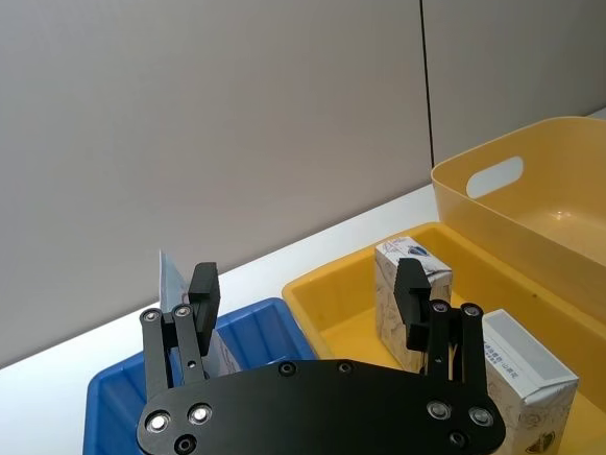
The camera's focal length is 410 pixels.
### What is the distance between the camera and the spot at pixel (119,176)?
Approximately 42.2 centimeters.

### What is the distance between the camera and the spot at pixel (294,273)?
Approximately 50.1 centimeters.

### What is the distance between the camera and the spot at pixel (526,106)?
Approximately 61.9 centimeters.

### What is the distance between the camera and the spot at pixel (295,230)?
Approximately 54.8 centimeters.

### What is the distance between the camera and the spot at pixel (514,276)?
Approximately 33.8 centimeters.

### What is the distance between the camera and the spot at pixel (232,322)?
Approximately 36.6 centimeters.

